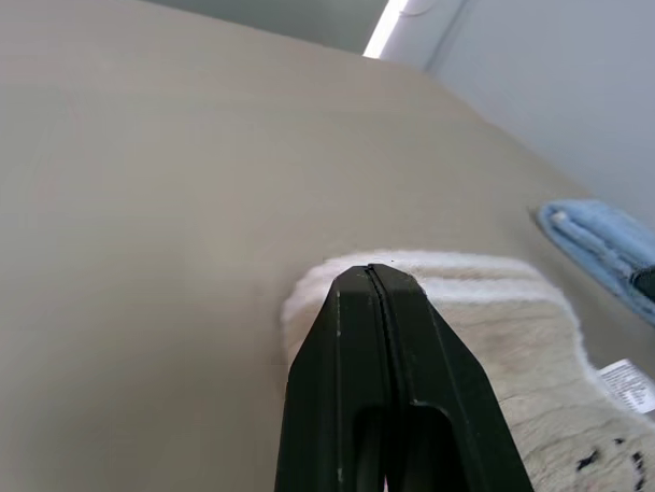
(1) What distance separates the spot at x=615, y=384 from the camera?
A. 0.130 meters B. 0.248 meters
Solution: B
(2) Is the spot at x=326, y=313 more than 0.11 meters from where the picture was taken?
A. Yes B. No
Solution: B
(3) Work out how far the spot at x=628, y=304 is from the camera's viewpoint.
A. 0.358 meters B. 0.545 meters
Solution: A
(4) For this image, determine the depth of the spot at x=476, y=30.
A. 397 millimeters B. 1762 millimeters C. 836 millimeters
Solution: C
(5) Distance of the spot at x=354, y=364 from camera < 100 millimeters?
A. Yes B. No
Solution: A
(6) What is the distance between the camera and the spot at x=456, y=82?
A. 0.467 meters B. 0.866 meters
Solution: B
